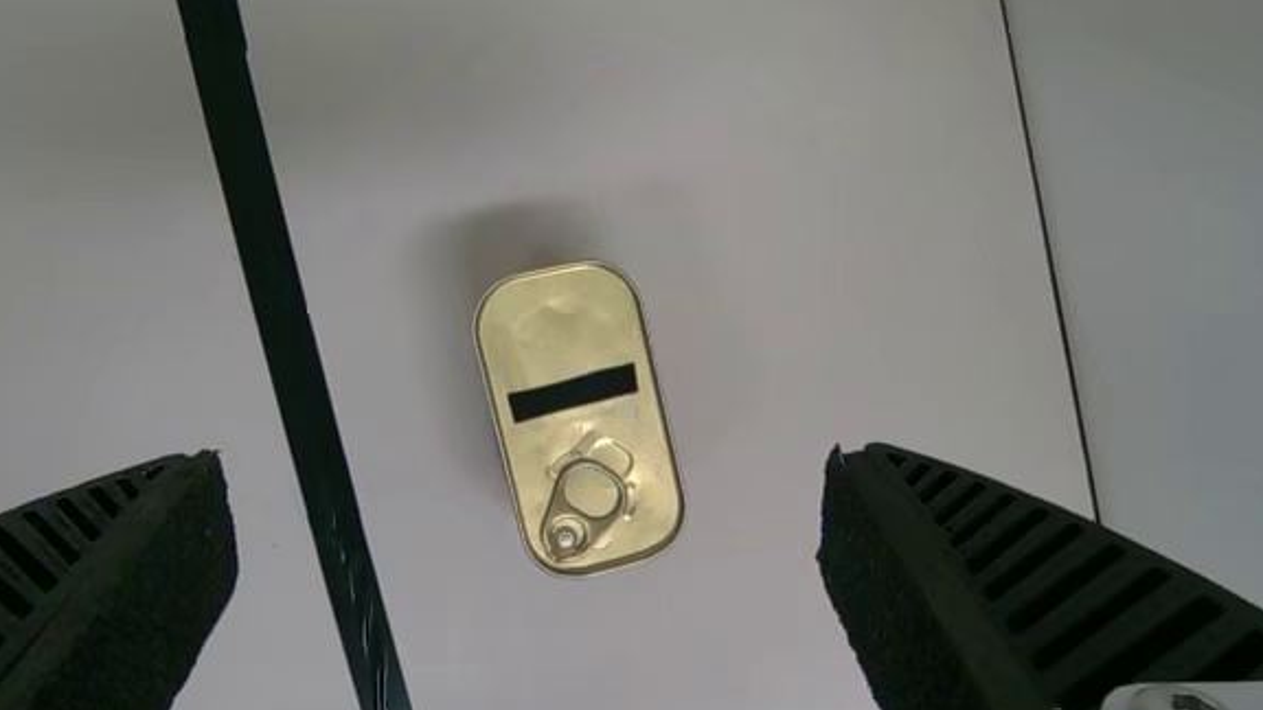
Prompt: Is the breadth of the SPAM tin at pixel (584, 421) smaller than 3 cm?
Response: no

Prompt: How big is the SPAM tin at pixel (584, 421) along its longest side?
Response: 10.0 cm

